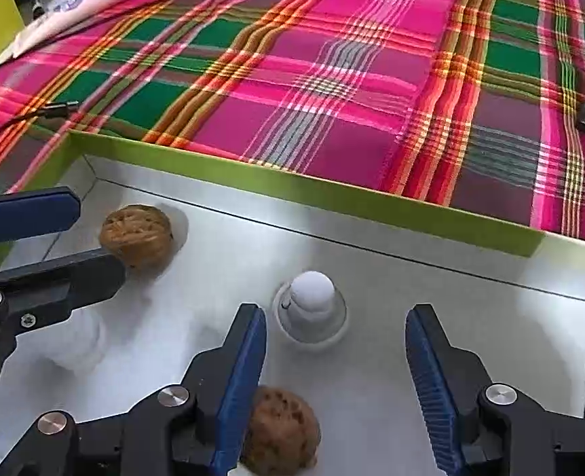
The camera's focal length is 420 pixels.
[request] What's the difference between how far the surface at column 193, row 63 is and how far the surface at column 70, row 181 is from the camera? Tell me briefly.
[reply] Just about 2.6 inches.
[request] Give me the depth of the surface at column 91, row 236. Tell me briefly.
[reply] Depth: 7.1 inches.
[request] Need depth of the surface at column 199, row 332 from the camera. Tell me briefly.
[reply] Its depth is about 5.9 inches.
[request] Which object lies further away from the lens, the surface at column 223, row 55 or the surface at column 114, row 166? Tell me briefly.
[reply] The surface at column 223, row 55 sits farther back.
